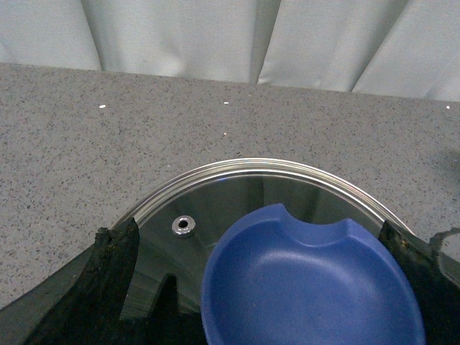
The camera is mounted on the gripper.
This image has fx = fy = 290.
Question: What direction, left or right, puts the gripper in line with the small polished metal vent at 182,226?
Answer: Left

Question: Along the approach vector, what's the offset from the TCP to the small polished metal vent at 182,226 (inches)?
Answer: 2.0 inches

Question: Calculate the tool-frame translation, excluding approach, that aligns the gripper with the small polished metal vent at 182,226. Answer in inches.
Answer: 1.5 inches to the left, 1.6 inches down

